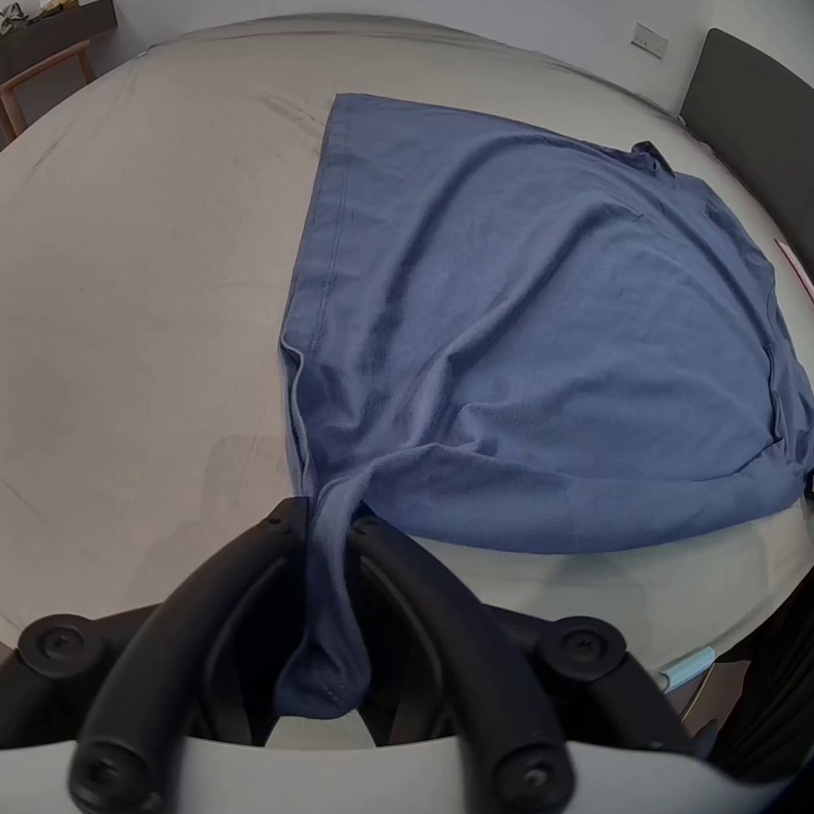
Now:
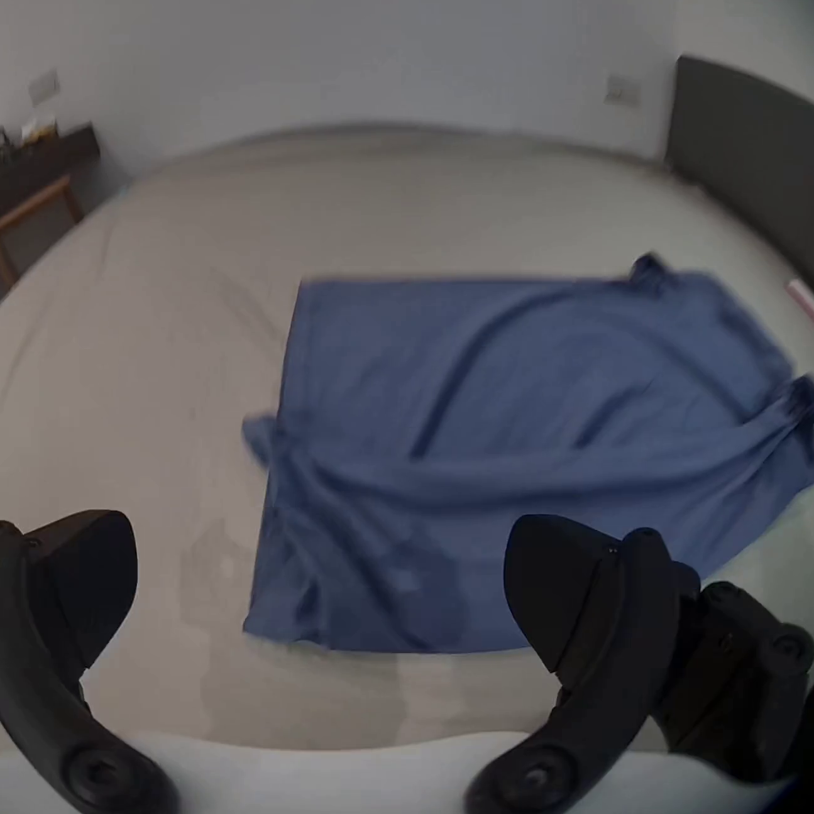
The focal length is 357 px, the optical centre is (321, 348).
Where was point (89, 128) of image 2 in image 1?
[110, 1]
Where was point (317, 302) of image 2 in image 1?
[352, 105]
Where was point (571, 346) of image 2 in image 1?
[573, 171]
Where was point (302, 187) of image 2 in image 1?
[332, 49]
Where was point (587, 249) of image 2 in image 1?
[591, 131]
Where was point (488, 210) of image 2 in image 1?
[504, 87]
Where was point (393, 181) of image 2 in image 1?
[419, 55]
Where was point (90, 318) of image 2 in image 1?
[123, 122]
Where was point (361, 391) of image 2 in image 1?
[394, 153]
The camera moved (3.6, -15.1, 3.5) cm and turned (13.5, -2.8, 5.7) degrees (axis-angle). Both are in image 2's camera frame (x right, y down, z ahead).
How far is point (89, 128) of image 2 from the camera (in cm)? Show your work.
Same point in image 1: (110, 1)
Lens distortion: too large to triangulate
Depth ≈ 102.6 cm
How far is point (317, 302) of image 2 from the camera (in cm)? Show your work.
Same point in image 1: (352, 105)
Lens distortion: too large to triangulate
Depth ≈ 39.2 cm
